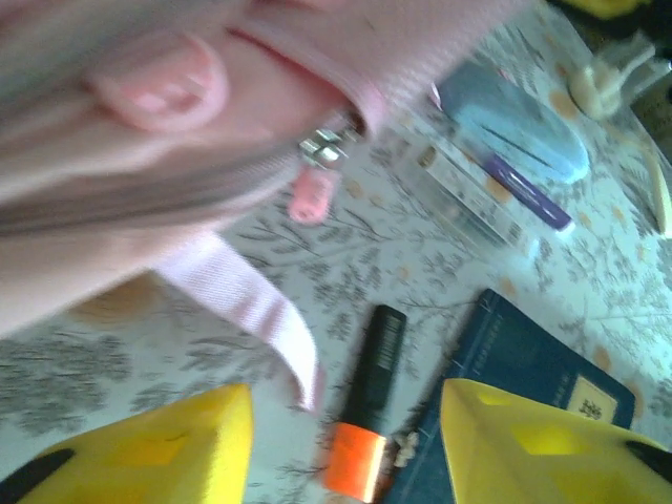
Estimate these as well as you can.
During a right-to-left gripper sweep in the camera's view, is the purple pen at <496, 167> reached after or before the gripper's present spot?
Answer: before
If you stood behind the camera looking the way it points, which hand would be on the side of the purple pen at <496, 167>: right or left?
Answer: right
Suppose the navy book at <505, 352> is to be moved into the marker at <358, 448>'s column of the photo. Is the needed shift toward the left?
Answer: yes
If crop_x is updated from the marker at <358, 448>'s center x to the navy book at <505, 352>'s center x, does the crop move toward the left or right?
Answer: right
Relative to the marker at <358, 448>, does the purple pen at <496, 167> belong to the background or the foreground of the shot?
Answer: the background
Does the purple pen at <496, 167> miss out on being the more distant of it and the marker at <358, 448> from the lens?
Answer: no
